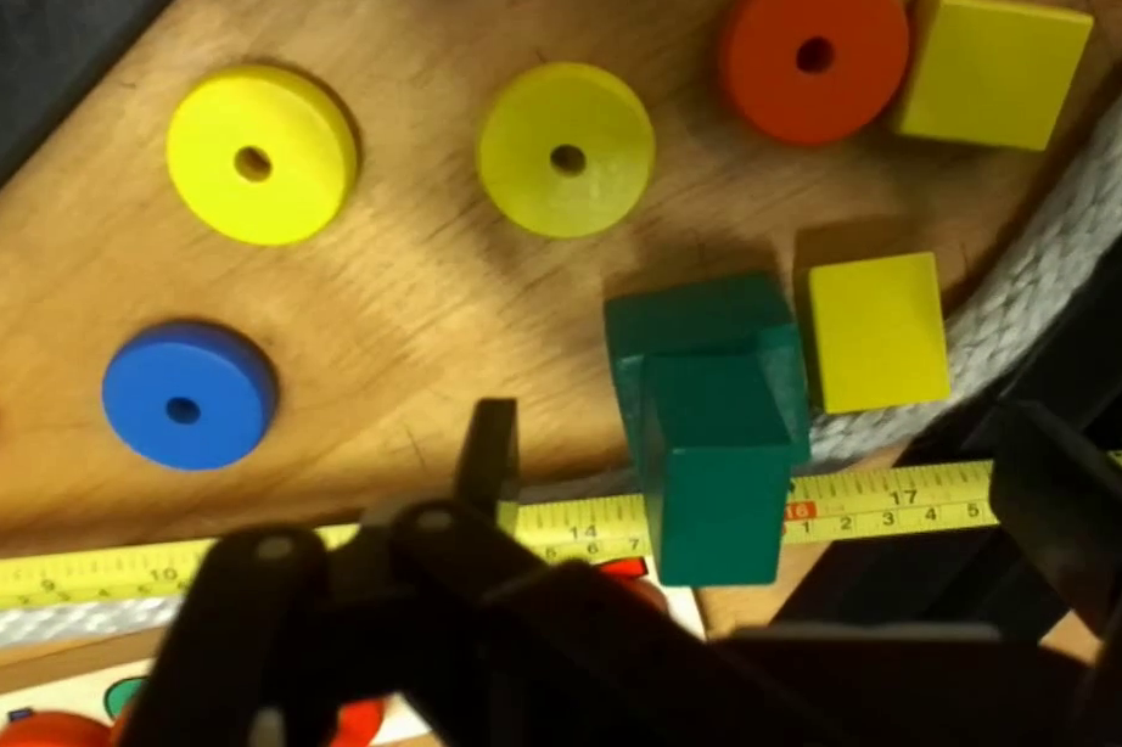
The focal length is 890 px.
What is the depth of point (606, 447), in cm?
23.2
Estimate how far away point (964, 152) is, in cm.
19.8
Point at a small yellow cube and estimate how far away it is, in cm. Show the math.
Location: (997, 49)
Endpoints: (911, 61), (1070, 84)
Size in pixels = sqrt((1070 - 911)^2 + (84 - 61)^2) = 161 px
Real size ≈ 3.3 cm
Distance from the camera = focal length * real size / size in pixels = 890 * 3.3 / 161 = 18.2 cm
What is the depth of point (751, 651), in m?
0.09
